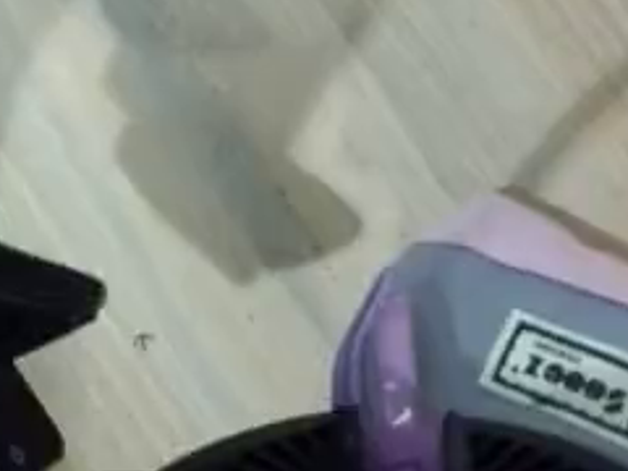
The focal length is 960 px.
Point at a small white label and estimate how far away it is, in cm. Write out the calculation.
Location: (556, 372)
Endpoints: (559, 414), (591, 339)
Apparent span = √((591 − 559)² + (414 − 339)²) = 82 px
Actual span ≈ 1.9 cm
Distance from the camera = focal length × actual span ÷ apparent span = 960 × 1.9 ÷ 82 = 22.2 cm
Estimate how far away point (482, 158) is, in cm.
26.7
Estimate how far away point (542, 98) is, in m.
0.26
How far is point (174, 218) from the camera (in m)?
0.32
